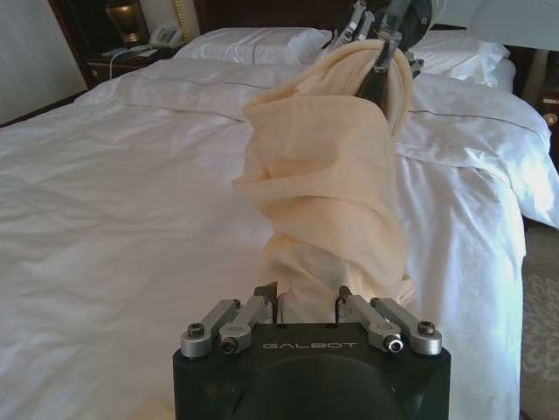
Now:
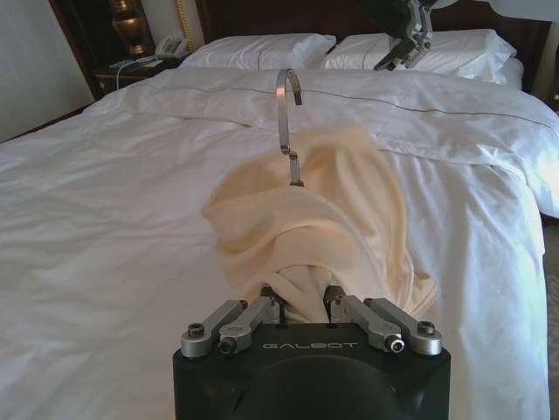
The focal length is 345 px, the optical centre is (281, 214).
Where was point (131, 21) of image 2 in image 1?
[125, 8]
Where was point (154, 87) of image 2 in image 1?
[147, 78]
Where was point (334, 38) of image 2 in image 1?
[329, 32]
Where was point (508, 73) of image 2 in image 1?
[500, 75]
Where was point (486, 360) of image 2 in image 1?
[461, 360]
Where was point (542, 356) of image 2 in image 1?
[514, 356]
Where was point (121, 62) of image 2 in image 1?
[115, 50]
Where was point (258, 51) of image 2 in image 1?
[254, 44]
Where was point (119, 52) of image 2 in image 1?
[112, 39]
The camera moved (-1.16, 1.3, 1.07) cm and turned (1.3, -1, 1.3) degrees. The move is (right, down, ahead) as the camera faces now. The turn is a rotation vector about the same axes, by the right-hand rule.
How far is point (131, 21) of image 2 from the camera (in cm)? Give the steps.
In image 1: (125, 8)
Lens distortion: small
Without the rotation = (125, 8) rotated by (-1.3, 1, -1.3) degrees = (130, 23)
Parallax in y = 23 − 21 = 2 px, too small to triangulate
Estimated depth ≈ 232.0 cm
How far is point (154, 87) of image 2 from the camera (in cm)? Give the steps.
In image 1: (147, 78)
Lens distortion: small
Without the rotation = (147, 78) rotated by (-1.3, 1, -1.3) degrees = (152, 91)
Parallax in y = 91 − 87 = 4 px, too small to triangulate
Estimated depth ≈ 155.6 cm
